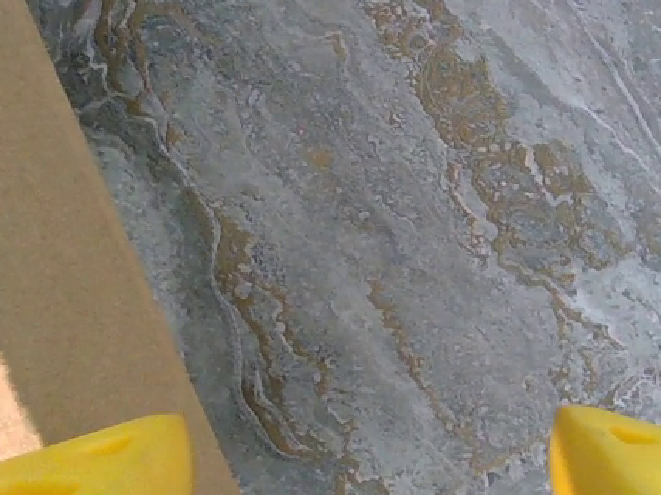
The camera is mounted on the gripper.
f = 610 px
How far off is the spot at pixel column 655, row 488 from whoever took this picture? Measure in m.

0.065 metres

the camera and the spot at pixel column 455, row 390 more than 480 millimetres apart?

No

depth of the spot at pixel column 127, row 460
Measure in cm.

7.8 centimetres

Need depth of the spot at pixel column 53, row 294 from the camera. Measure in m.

0.118 metres

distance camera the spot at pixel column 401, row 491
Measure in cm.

20.4 centimetres

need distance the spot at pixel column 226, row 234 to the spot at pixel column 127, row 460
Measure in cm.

12.6 centimetres

